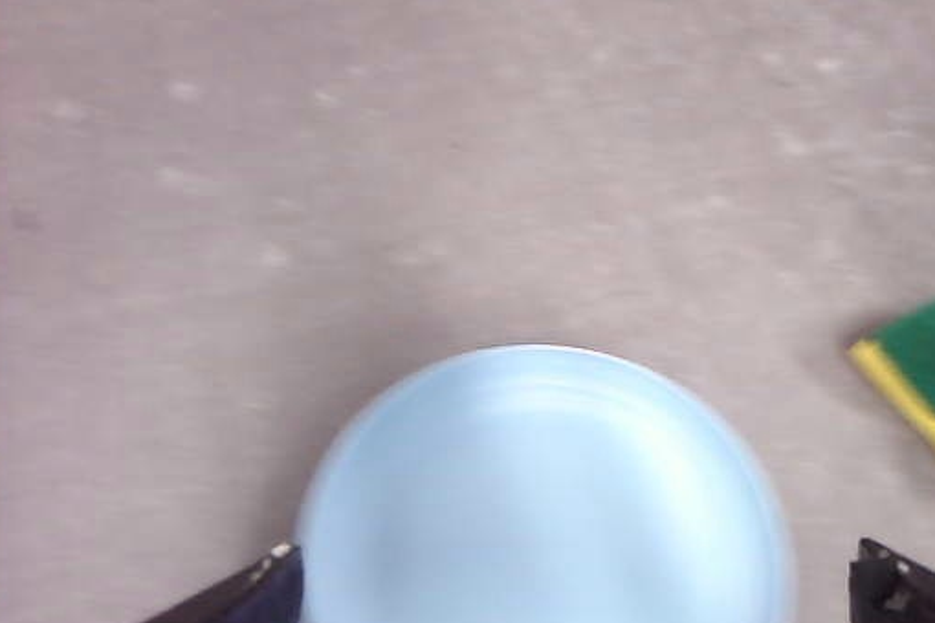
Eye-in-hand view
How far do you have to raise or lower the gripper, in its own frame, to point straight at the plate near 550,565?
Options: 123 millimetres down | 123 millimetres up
123 millimetres down
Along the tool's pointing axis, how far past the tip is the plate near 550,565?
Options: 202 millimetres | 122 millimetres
202 millimetres
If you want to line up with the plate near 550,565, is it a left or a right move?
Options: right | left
left
